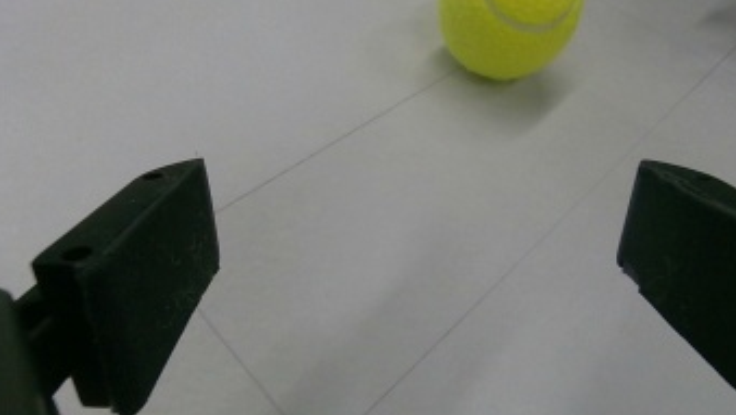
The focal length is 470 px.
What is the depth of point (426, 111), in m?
0.22
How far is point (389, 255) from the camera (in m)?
0.18
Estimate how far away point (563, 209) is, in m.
0.20
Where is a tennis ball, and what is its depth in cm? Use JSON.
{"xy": [511, 3], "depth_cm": 19.5}
